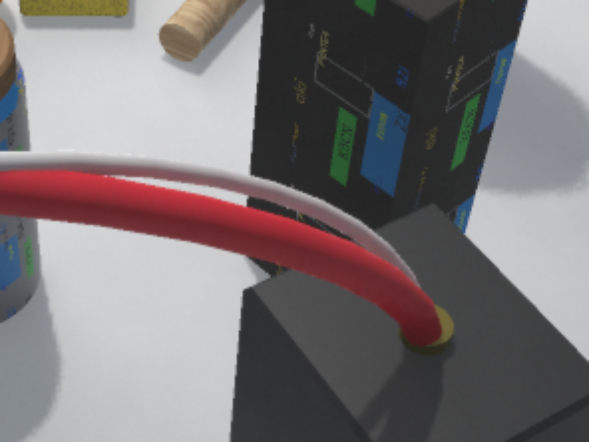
> Which of the two, the point at x=422, y=235 or the point at x=345, y=126, is further from the camera?
point at x=345, y=126
> If I'm looking through this camera, how far away is the point at x=235, y=401, in m?
0.425
> How far is the point at x=237, y=8 beyond the point at x=297, y=126 as seen from the camera, in m?
0.188
